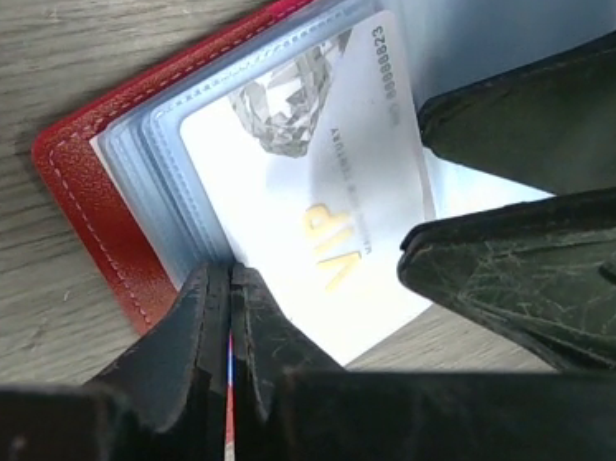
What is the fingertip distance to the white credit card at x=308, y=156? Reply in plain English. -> I estimate 3.4 cm.
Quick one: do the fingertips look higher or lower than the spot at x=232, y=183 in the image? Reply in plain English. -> The fingertips are lower in the image.
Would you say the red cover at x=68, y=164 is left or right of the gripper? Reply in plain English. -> Looks like left.
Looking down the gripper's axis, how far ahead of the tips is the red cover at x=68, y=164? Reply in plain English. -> 0.8 cm in the pointing direction.
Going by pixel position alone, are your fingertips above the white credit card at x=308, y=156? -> No.
